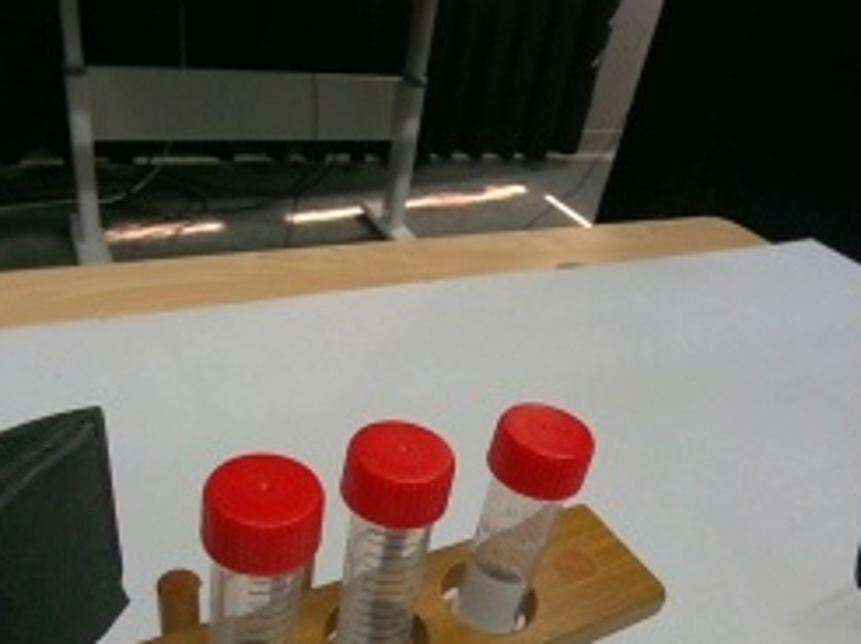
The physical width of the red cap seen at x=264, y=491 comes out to 1.9 centimetres.
